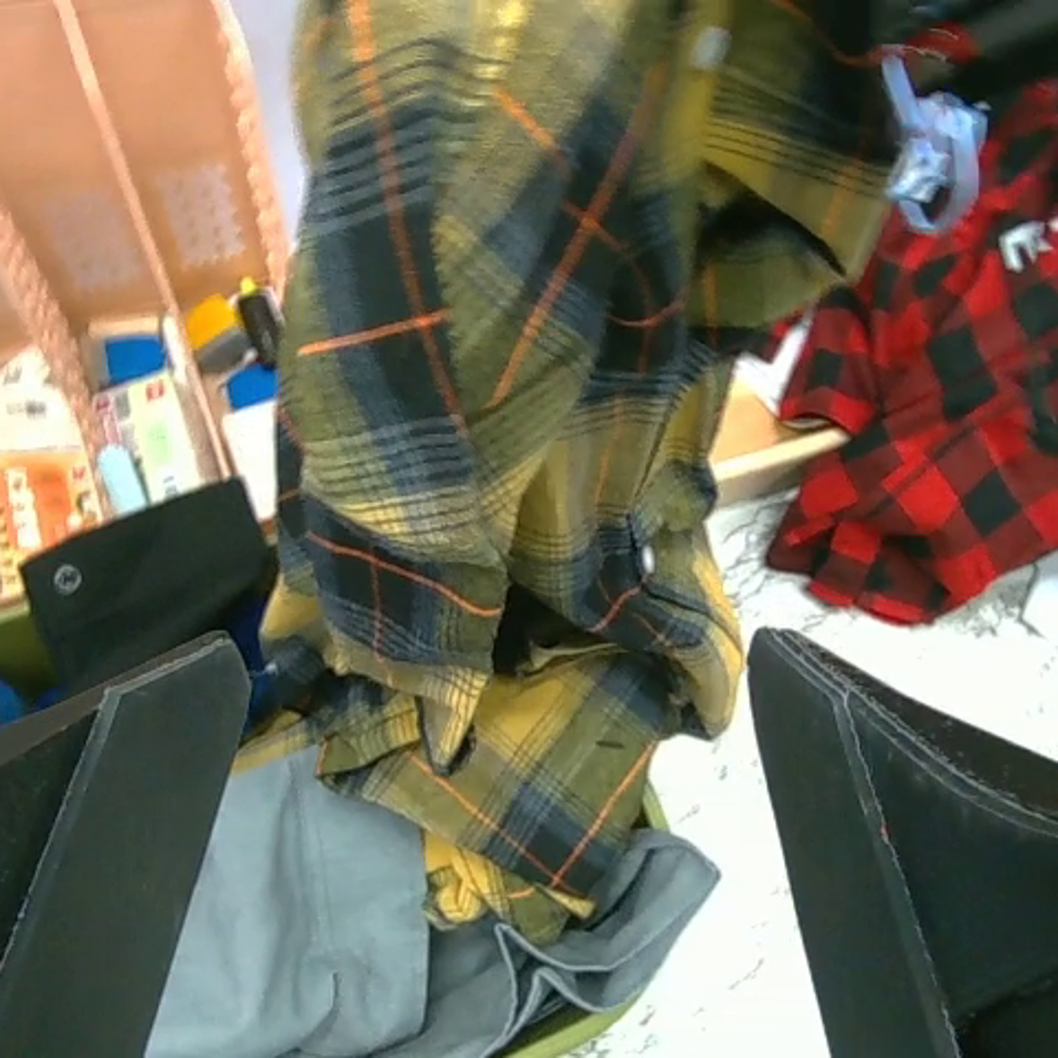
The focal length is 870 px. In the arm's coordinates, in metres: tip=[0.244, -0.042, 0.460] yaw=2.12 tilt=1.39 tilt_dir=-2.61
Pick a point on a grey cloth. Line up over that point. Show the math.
Grey cloth: pixel (497, 986)
Where the gripper would land: (444, 882)
Gap right in the image ≈ 0.025 m
Gap up in the image ≈ -0.043 m
Image right, in the arm's axes = (cos(yaw), sin(yaw)) = (cos(2.12), sin(2.12)) = (-0.522, 0.853)
Image up, in the arm's axes = (-sin(yaw), cos(yaw)) = (-0.853, -0.522)
Move = gap right × image right + gap up × image up = 0.025 × (-0.522, 0.853) + (-0.043) × (-0.853, -0.522) = (0.024, 0.044) m
Goal = tip + move = (0.244, -0.042) + (0.024, 0.044) = (0.268, 0.002) m
Length of the move = √(0.024² + 0.044²) = 0.050 m
Lined up to begin with (within 0.02 m)? 0.050 ≥ 0.02, so no
